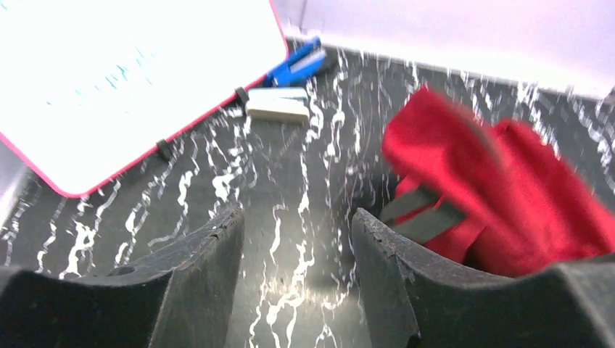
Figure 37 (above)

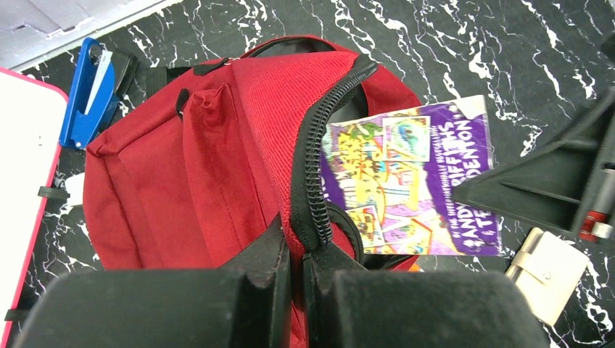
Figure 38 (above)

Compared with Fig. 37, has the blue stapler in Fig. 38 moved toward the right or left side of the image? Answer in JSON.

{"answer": "left"}

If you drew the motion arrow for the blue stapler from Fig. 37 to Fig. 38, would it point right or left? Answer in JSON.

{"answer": "left"}

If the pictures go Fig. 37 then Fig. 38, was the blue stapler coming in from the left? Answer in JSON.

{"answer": "no"}

